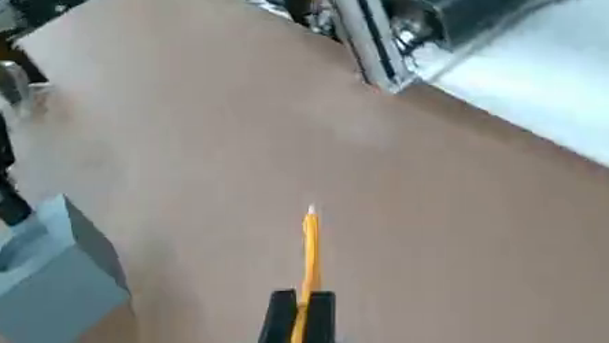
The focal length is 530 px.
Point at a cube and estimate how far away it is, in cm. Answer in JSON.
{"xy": [48, 277], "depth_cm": 42.3}
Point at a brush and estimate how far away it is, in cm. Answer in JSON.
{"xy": [309, 265], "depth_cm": 17.7}
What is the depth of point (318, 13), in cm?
79.7
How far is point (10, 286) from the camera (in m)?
0.411
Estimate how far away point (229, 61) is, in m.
0.784
